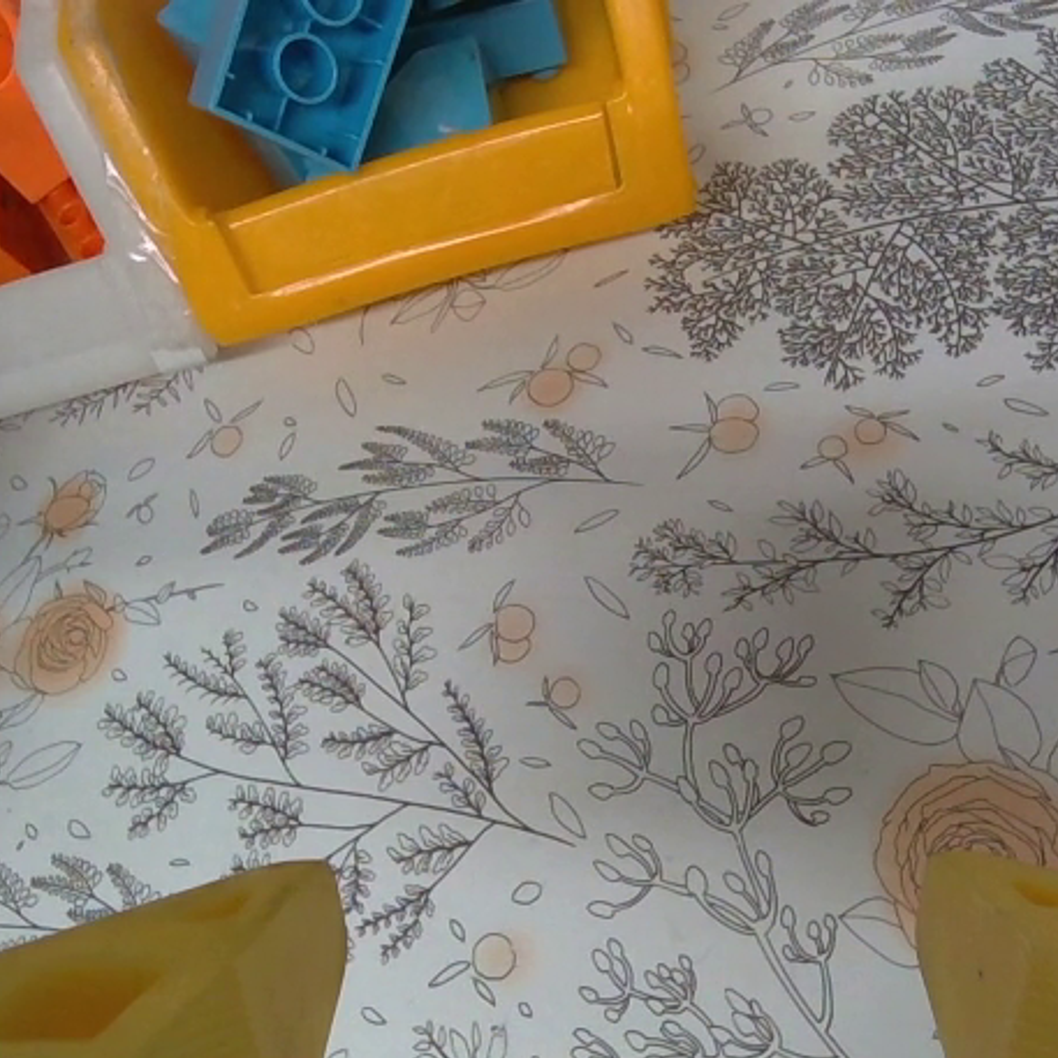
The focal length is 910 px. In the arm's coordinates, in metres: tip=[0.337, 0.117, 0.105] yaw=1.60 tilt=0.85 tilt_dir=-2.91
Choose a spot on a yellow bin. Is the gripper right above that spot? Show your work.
Yellow bin: pixel (452, 195)
Going straight down, the gripper lands at: (735, 908)
Gap right in the image ≈ -0.048 m
Gap up in the image ≈ 0.148 m
Image right, in the arm's axes = (cos(yaw), sin(yaw)) = (cos(1.60), sin(1.60)) = (-0.029, 1.000)
Image up, in the arm's axes = (-sin(yaw), cos(yaw)) = (-1.000, -0.029)
Move = gap right × image right + gap up × image up = -0.048 × (-0.029, 1.000) + 0.148 × (-1.000, -0.029) = (-0.147, -0.052) m
Target = tip + move = (0.337, 0.117) + (-0.147, -0.052) = (0.190, 0.065) m
Length of the move = √((-0.147)² + (-0.052)²) = 0.156 m
Lined up (within 0.02 m)? 0.156 ≥ 0.02, so no
